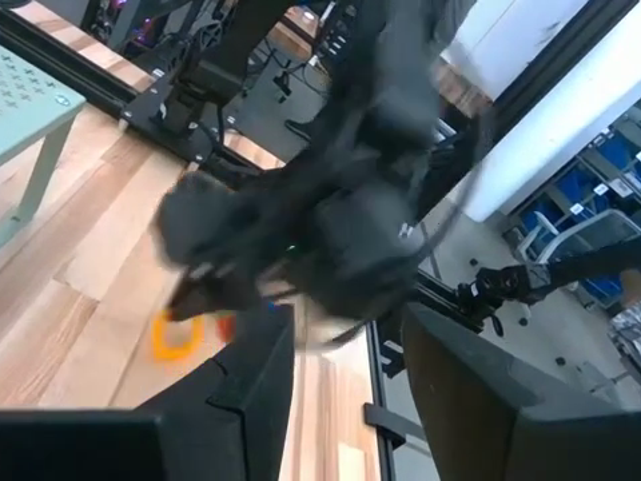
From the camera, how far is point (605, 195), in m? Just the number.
4.216

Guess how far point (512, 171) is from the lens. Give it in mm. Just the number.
4173

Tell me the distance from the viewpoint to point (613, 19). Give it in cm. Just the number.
50.4

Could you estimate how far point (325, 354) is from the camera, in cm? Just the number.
51.9

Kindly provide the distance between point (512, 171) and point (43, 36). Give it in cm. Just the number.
423.4

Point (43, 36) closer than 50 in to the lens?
Yes

